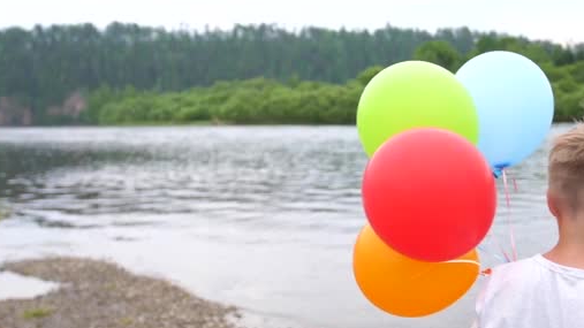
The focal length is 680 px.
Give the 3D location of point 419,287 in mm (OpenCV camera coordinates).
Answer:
(528, 509, 2817)

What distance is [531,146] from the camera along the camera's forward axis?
3.19 m

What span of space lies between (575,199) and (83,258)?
1181 centimetres

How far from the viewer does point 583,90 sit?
238 ft

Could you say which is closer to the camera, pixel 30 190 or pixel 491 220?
pixel 491 220

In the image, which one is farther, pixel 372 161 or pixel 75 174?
pixel 75 174

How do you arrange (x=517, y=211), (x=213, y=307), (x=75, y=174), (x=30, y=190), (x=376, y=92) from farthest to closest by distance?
(x=75, y=174) → (x=30, y=190) → (x=517, y=211) → (x=213, y=307) → (x=376, y=92)

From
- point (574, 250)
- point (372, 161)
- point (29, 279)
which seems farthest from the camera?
point (29, 279)

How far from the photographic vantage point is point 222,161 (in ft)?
135

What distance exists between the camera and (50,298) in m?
9.52

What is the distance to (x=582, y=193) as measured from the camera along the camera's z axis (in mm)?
1941

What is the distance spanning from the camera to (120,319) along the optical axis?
852 centimetres

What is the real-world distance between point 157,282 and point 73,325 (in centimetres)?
249

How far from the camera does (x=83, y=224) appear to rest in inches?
697

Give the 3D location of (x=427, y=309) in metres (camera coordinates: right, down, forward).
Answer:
(0.58, 0.62, 2.92)

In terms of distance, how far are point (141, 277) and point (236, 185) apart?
1613cm

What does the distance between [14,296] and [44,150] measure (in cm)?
5491

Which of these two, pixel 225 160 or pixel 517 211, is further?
pixel 225 160

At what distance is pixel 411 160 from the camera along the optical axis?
7.58ft

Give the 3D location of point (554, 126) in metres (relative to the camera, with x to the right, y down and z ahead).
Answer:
(26.01, -3.76, 67.43)

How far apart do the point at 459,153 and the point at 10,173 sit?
3817 centimetres

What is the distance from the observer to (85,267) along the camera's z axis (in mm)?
11669

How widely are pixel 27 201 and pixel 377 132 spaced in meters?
22.6
